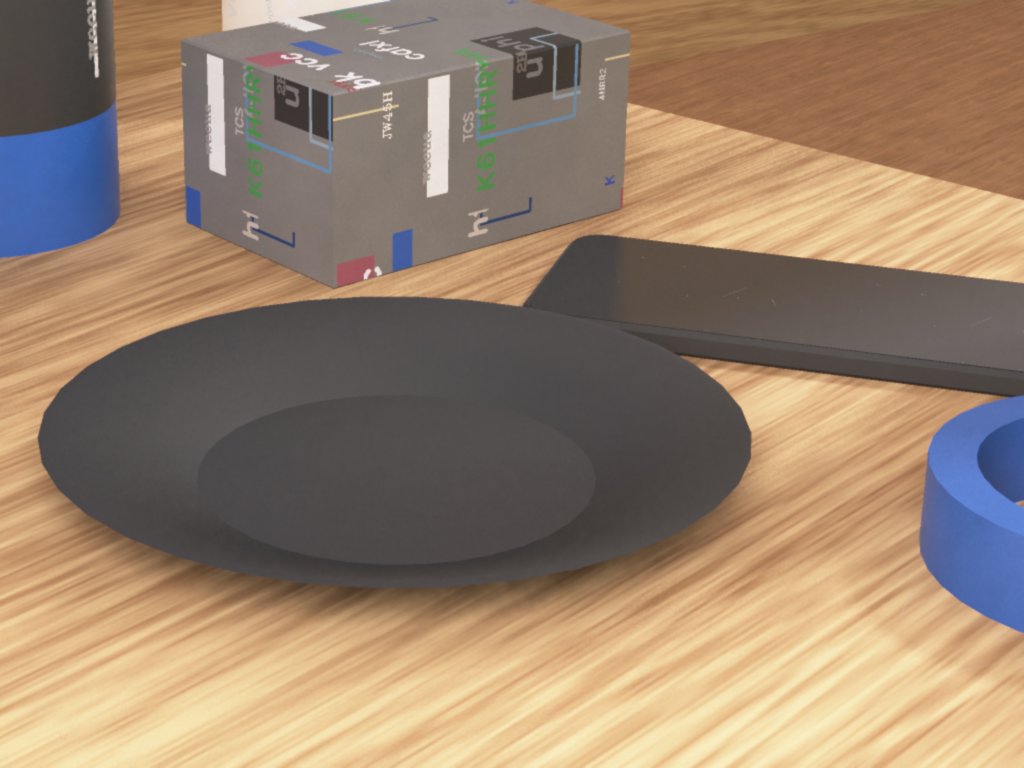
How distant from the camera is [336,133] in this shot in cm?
73.1

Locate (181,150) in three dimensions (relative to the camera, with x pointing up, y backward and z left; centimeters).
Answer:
(8.5, -87.8, 12.0)

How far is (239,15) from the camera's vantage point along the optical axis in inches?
36.40

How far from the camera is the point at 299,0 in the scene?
2.980 ft

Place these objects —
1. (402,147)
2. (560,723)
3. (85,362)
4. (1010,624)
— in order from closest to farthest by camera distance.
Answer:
(560,723)
(1010,624)
(85,362)
(402,147)

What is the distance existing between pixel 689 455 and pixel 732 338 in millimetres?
98

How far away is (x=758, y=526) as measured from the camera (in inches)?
23.80

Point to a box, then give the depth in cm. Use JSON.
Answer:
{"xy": [402, 132], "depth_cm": 74.9}

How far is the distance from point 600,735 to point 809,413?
0.185 meters

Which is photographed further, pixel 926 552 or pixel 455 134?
pixel 455 134

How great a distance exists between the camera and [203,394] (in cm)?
64.7

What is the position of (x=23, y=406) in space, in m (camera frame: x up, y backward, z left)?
(-0.006, -0.661, 0.134)

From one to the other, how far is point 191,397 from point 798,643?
187 mm

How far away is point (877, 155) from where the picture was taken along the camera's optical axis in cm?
397.0

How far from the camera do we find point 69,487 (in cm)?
57.3

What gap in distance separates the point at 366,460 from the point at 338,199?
139mm

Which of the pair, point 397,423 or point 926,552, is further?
point 397,423

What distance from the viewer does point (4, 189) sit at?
761 mm
